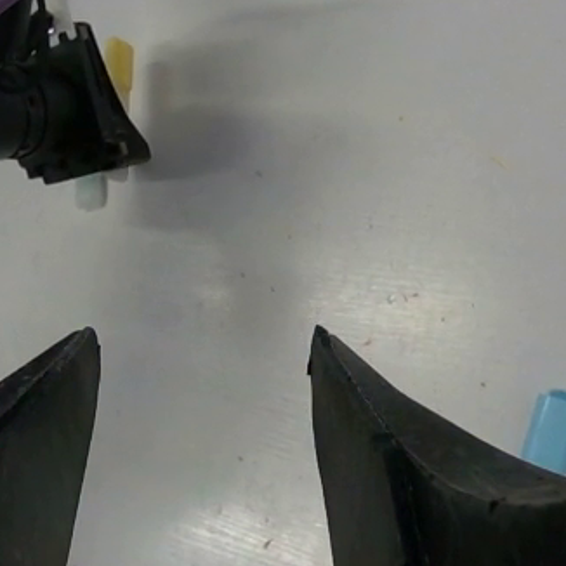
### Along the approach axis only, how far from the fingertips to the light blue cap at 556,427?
Approximately 8.5 centimetres.

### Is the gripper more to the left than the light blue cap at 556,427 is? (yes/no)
Yes.

